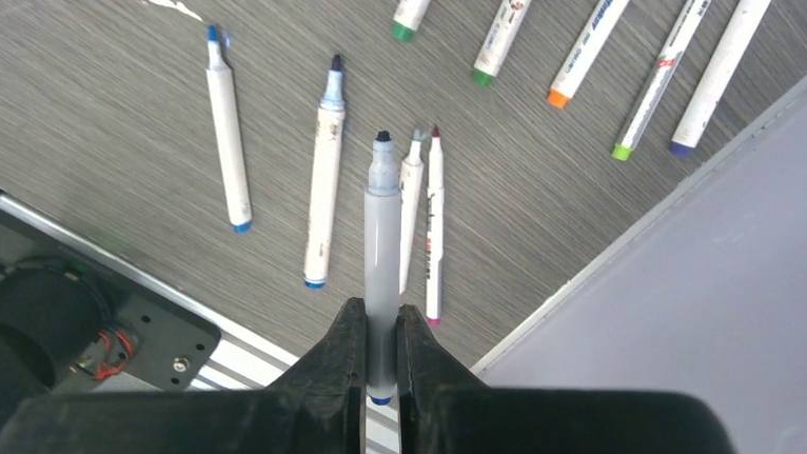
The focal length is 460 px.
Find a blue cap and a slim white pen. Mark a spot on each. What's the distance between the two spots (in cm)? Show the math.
Blue cap: at (682, 150), depth ≈ 25.8 cm
Slim white pen: at (331, 110), depth ≈ 24.0 cm
Difference across the image ≈ 19.9 cm
Depth difference = 25.8 - 24.0 = 1.8 cm
Straight-line distance = √(difference across the image² + depth difference²) = √(19.9² + 1.8²) = 20.0 cm
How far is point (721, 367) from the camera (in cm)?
24.1
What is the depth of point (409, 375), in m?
0.086
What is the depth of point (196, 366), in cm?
32.5
